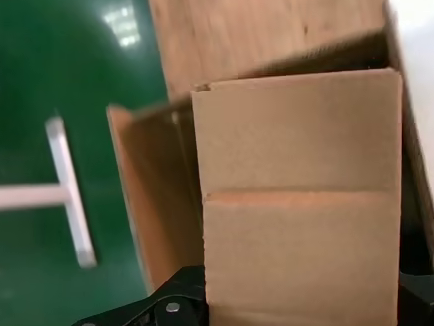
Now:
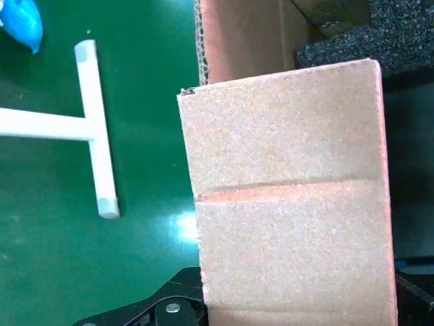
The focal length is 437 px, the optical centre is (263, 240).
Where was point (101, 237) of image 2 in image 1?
[80, 284]
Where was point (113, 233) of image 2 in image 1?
[91, 280]
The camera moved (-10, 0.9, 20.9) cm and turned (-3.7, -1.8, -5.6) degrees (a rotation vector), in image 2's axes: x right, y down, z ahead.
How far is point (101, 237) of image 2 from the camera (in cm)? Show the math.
Same point in image 1: (80, 284)
Lens distortion: small
Without the rotation = (80, 284) rotated by (3.7, 1.8, 5.6) degrees = (94, 238)
Shift in x = 94 − 101 = -7 px, too small to triangulate
Estimated depth ≈ 134.8 cm
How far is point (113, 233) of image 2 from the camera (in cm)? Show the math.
Same point in image 1: (91, 280)
Lens distortion: small
Without the rotation = (91, 280) rotated by (3.7, 1.8, 5.6) degrees = (105, 235)
Shift in x = 105 − 113 = -8 px, too small to triangulate
Estimated depth ≈ 133.1 cm
